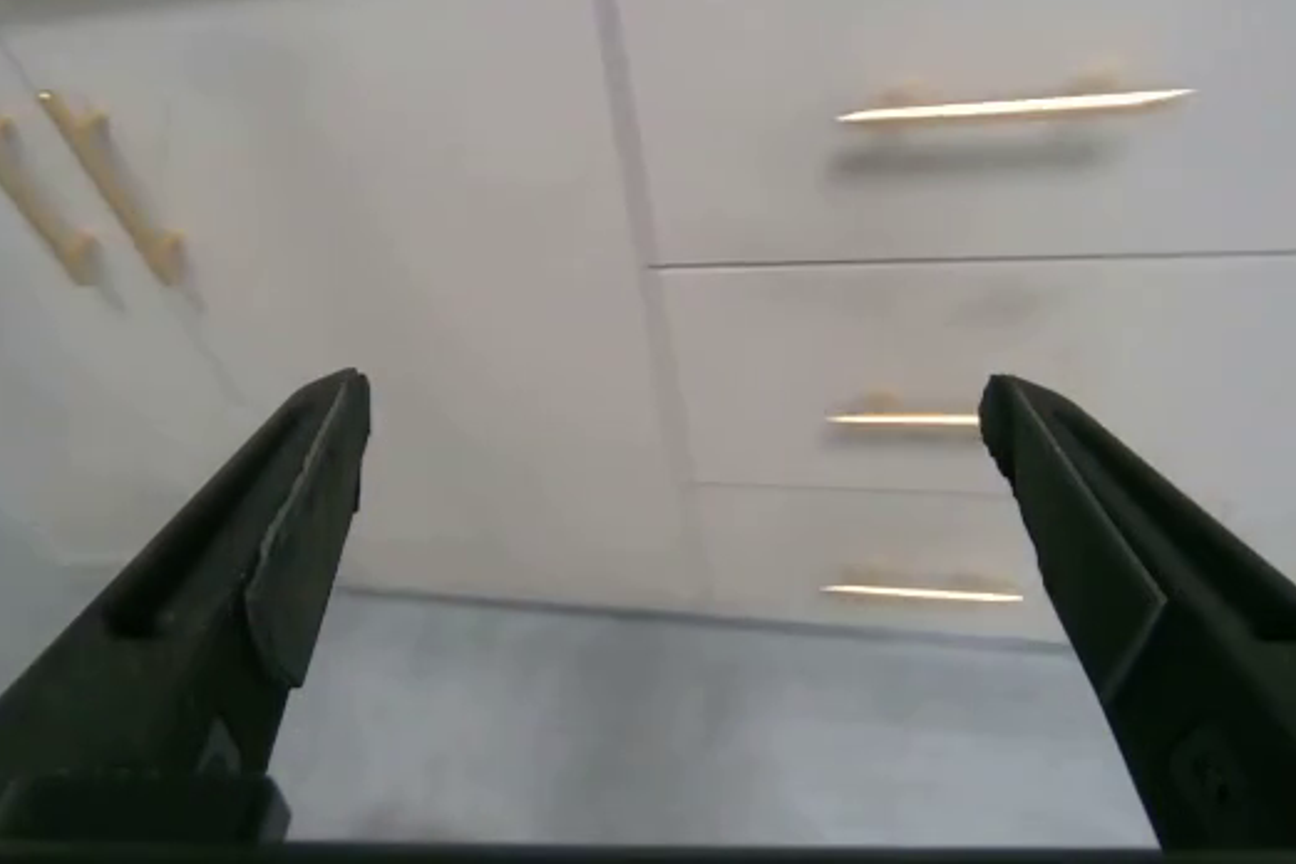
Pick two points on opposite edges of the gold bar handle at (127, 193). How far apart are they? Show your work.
Physical size: about 13.2 cm
Endpoints: (74, 112), (181, 274)
Size in the image = sqrt((181 - 74)^2 + (274 - 112)^2) = 194 px
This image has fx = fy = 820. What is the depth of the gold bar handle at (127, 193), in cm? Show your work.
Depth = focal length * physical size / size in the image = 820 * 13.2 / 194 = 55.8 cm
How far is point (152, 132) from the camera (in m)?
0.539
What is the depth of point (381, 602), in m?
1.024
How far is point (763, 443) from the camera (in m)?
0.673
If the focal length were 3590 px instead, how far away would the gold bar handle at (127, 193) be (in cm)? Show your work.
Depth = focal length * physical size / size in the image = 3590 * 13.2 / 194 = 244.3 cm
